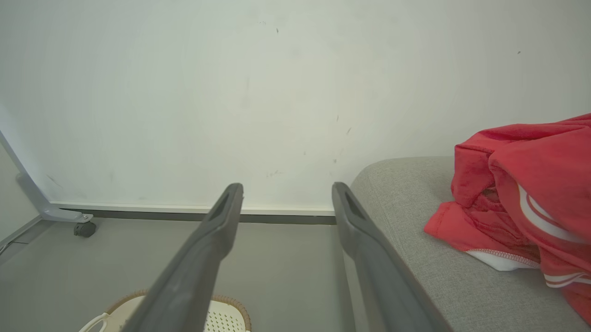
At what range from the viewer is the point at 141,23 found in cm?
50.8

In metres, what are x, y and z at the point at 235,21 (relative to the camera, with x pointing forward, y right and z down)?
(0.496, -0.141, -0.368)

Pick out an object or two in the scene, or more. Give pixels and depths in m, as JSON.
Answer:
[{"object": "seat", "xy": [415, 222], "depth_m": 0.328}, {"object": "clothing", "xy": [521, 193], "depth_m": 0.207}, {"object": "basket", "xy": [221, 317], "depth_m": 0.462}]

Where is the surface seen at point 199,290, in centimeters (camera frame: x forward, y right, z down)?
(6.7, -3.0, 3.2)

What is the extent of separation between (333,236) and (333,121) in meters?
0.38

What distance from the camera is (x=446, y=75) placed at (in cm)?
51.6

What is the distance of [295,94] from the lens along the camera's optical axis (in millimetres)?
569

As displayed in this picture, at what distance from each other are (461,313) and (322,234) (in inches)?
21.24

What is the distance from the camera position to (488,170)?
0.891 feet

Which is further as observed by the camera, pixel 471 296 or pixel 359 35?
pixel 359 35

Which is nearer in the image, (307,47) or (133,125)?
(307,47)

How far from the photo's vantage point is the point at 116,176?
751mm

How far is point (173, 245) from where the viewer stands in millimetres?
737

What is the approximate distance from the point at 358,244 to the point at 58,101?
95.2 centimetres

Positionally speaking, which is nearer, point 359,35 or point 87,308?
point 359,35

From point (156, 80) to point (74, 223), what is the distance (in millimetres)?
692

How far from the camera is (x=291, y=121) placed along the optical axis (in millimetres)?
606

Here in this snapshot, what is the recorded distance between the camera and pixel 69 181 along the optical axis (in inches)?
30.62
